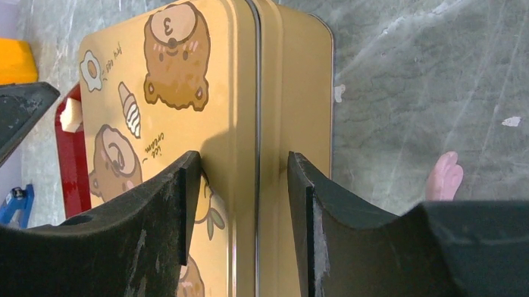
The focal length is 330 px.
Query: Which lateral direction in the image, right or left, should the gold bear-printed tin lid at [167, 63] be shifted to align with the gripper?
Options: right | left
Result: right
Query: Toward which side of the frame must the pink paw stick at [442, 184] be moved to get to the gold bear-printed tin lid at [167, 63]? Say left or right.
Options: left | right
Result: left
Query: In the image, should the gold bear-printed tin lid at [167, 63] move up or down to reach the pink paw stick at [442, 184]?
Options: down | up
Result: down
